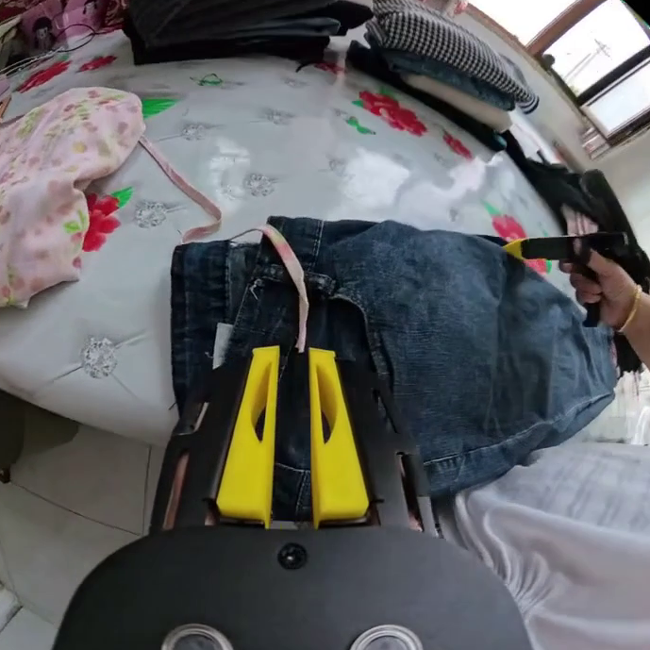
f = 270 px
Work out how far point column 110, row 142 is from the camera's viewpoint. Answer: About 19.9 cm from the camera.
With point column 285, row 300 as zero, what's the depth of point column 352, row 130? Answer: Close to 19.4 cm.
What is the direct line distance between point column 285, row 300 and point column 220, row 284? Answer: 5.7 cm or so.
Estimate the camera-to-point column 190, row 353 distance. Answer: The camera is 20.0 cm from point column 190, row 353.
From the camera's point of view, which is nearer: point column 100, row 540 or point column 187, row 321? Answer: The closer one is point column 187, row 321.
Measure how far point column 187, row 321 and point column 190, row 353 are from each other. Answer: Around 2.7 cm, point to point.
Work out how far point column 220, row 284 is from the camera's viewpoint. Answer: 20.9 cm, roughly.
